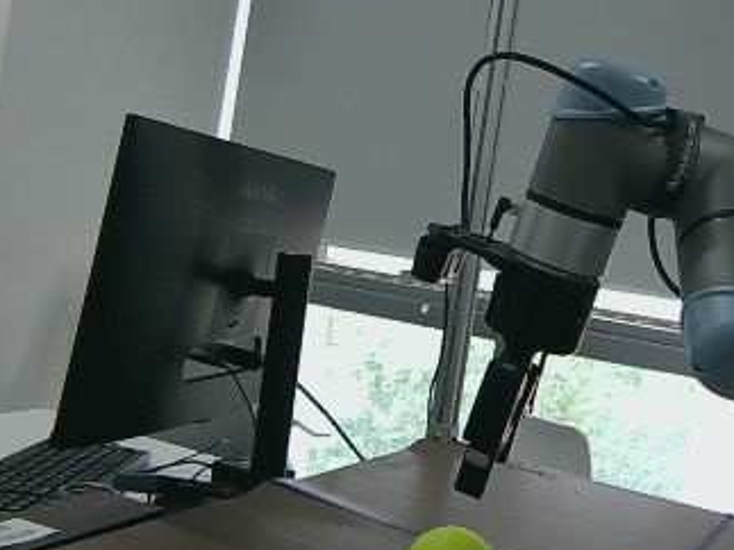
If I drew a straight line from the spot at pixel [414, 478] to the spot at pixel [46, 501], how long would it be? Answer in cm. about 40.5 cm
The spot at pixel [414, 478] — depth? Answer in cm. about 118.9 cm
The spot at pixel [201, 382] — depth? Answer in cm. about 118.1 cm
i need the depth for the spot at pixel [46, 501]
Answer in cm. about 121.3 cm
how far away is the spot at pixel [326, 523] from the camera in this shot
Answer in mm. about 988 mm
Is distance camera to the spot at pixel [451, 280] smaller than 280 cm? yes
